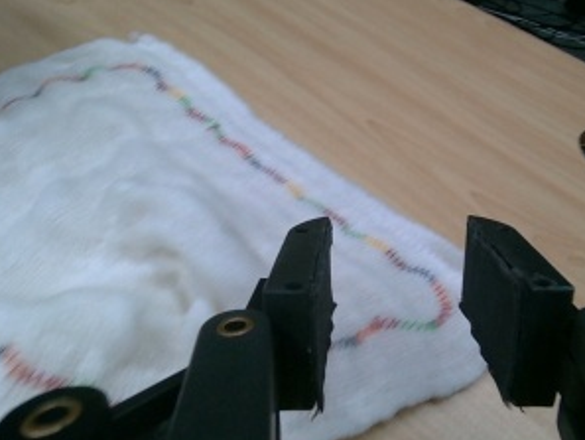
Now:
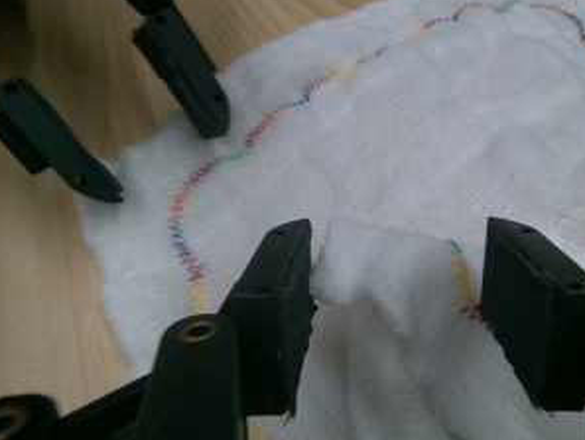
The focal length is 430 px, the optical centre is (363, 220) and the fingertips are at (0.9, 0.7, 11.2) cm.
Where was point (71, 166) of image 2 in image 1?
out of view
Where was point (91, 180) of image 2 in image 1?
out of view
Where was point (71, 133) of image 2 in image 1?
out of view
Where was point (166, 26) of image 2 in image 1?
out of view
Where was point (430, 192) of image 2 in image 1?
out of view
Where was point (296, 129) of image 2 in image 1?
out of view
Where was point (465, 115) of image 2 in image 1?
[23, 179]
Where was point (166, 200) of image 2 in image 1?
out of view
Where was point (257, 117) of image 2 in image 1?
out of view
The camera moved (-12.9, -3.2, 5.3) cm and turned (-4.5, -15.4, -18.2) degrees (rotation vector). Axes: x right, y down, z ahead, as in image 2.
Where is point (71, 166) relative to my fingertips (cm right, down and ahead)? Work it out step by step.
In image 1: out of view, so can't triangulate
Depth by eye ≈ 11.8 cm
Right of the camera = (x − centre x) × depth ÷ focal length = (71 − 363) × 11.8 ÷ 430 = -8.0 cm
Down from the camera = (y − centre y) × depth ÷ focal length = (166 − 220) × 11.8 ÷ 430 = -1.5 cm
Offset = (right, down, depth) − fingertips = (-8.0, -1.5, 11.8) − (0.9, 0.7, 11.2) = (-8.9, -2.2, 0.6) cm
Between the fingers? no
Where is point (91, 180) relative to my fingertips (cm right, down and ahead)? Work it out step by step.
In image 1: out of view, so can't triangulate
Depth by eye ≈ 12.2 cm
Right of the camera = (x − centre x) × depth ÷ focal length = (91 − 363) × 12.2 ÷ 430 = -7.7 cm
Down from the camera = (y − centre y) × depth ÷ focal length = (180 − 220) × 12.2 ÷ 430 = -1.1 cm
Offset = (right, down, depth) − fingertips = (-7.7, -1.1, 12.2) − (0.9, 0.7, 11.2) = (-8.6, -1.8, 1.0) cm
Between the fingers? no
